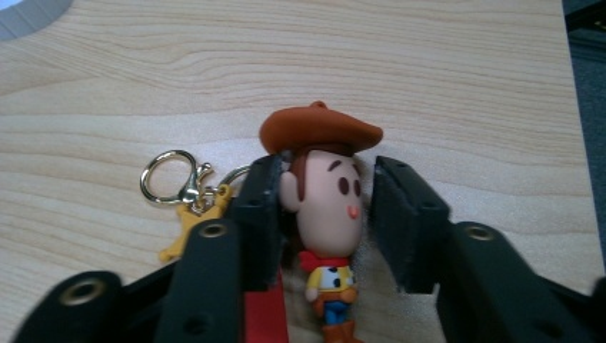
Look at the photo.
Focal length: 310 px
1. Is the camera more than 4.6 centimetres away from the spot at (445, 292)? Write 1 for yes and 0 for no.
1
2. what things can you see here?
a cowboy figure keychain with a gold clasp, a yellow star charm and a red strap, on a light wood table between black gripper fingers.
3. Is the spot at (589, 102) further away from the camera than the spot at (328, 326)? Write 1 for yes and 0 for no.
1
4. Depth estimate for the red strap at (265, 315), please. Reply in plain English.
The camera is 8.0 centimetres from the red strap at (265, 315).
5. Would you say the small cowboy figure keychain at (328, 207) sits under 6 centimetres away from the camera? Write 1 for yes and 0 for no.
0
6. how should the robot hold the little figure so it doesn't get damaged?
grip it gently by the sides
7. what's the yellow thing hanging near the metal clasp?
a star-shaped charm
